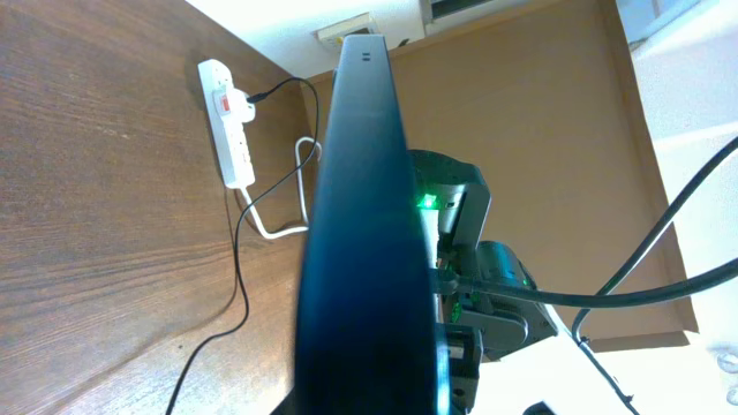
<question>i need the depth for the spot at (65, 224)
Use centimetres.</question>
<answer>33.5 cm</answer>
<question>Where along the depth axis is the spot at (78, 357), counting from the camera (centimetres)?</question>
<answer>32.1 cm</answer>
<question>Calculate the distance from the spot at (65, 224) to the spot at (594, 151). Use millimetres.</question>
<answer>983 mm</answer>
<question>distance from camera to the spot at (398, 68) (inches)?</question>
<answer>39.2 in</answer>
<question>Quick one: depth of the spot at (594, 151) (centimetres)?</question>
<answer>87.8 cm</answer>
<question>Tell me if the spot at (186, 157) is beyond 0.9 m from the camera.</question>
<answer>nope</answer>
